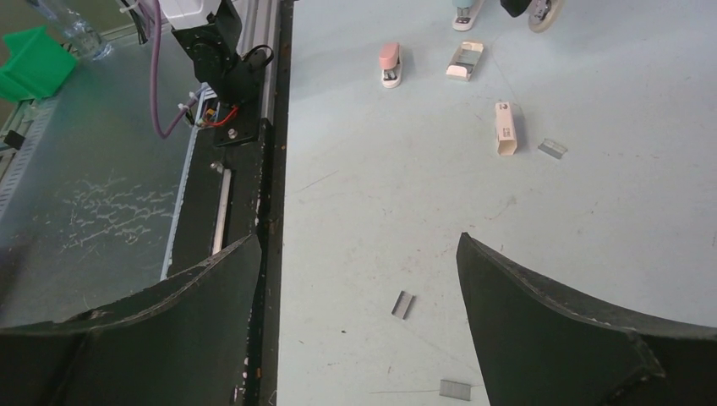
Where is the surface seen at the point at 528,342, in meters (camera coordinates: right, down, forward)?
(0.040, 0.033, 0.086)

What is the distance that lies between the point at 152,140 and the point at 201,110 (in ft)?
0.30

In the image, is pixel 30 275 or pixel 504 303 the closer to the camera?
pixel 504 303

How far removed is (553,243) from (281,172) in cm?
34.5

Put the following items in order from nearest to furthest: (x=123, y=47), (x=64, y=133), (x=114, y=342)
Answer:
(x=114, y=342)
(x=64, y=133)
(x=123, y=47)

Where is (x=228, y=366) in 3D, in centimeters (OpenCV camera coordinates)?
(-4.1, 5.1, 11.2)

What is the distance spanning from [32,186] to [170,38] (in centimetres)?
37.1

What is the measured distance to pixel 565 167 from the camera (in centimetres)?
39.7

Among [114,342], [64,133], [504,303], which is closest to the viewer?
[114,342]

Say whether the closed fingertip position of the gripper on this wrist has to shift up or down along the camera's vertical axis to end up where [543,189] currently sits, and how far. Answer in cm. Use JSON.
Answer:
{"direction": "up", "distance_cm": 3.1}

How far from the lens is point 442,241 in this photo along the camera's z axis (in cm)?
39.0

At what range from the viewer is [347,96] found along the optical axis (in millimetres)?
533

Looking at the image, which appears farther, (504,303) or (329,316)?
(329,316)

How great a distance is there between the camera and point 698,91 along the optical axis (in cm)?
40.2

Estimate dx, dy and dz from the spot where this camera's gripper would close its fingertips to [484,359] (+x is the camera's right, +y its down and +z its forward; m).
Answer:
(0.041, 0.033, -0.034)

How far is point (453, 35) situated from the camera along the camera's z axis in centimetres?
54.0

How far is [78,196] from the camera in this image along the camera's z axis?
56.6 cm

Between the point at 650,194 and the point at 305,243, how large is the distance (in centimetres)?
36.6

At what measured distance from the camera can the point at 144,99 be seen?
2.144 ft

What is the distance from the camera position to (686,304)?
0.31 meters

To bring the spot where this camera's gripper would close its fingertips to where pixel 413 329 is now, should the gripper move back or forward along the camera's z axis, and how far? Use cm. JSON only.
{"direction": "forward", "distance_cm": 20.4}

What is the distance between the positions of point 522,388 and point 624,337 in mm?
43

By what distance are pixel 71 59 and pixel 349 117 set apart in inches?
26.18

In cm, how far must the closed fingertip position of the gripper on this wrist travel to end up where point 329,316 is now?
25.4

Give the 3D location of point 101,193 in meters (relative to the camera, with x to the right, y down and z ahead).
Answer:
(-0.401, -0.015, 0.556)

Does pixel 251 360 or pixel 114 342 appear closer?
pixel 114 342

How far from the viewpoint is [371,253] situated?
15.89 inches
